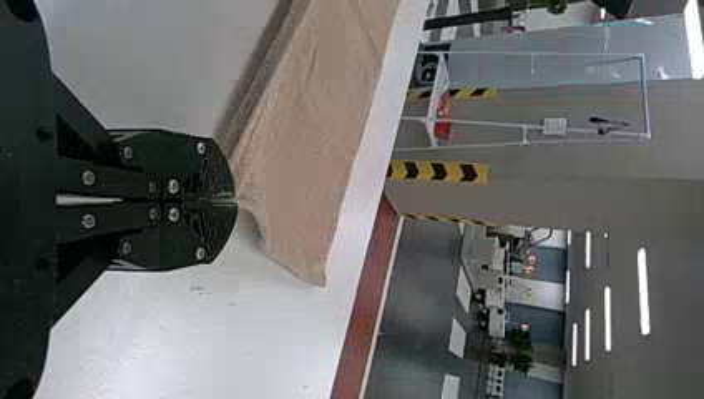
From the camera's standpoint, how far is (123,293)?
0.254 metres

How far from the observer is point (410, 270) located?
3.785m

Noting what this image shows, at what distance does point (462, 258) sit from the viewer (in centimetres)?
655.1

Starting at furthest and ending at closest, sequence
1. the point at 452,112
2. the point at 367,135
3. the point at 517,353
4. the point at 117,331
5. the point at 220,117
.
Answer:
the point at 517,353, the point at 452,112, the point at 367,135, the point at 220,117, the point at 117,331

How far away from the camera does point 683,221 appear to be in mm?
2134

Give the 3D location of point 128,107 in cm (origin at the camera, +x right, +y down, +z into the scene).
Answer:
(-16.0, -6.3, 25.0)

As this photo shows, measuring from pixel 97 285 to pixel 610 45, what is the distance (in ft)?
9.634

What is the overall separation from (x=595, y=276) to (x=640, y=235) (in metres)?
7.392

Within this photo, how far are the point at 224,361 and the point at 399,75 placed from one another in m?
0.577

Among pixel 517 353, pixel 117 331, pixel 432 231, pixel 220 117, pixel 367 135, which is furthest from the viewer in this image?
pixel 517 353

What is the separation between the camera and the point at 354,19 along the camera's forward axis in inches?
19.47

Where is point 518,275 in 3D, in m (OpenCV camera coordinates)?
(6.231, 2.978, 13.864)

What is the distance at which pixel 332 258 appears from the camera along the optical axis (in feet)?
1.704

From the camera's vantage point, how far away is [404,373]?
3836mm

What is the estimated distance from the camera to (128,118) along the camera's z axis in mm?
251

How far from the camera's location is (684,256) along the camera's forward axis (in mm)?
4096

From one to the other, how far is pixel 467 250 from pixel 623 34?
4794 millimetres

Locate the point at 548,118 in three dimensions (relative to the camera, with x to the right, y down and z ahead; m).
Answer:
(1.193, -0.493, 2.235)

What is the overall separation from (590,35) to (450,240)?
359.3cm

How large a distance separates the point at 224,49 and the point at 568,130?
7.035 ft

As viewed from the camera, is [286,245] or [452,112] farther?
[452,112]

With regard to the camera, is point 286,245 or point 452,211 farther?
point 452,211

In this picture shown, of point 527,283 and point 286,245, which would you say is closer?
point 286,245
